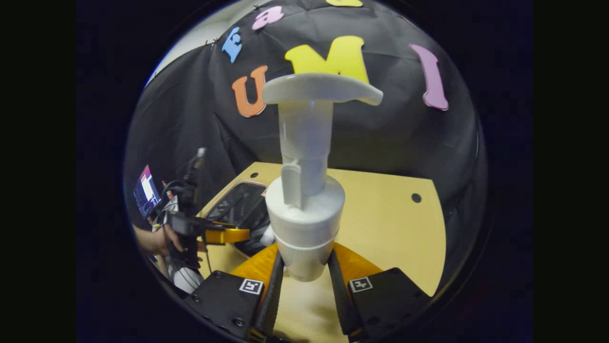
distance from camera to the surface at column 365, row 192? Approximately 60.1 centimeters.
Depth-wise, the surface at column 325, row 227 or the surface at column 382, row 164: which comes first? The surface at column 325, row 227.
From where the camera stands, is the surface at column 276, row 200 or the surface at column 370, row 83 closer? The surface at column 276, row 200.
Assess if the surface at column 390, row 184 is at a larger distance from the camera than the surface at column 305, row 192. Yes.
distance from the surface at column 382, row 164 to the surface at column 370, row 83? Approximately 41.5 centimeters.
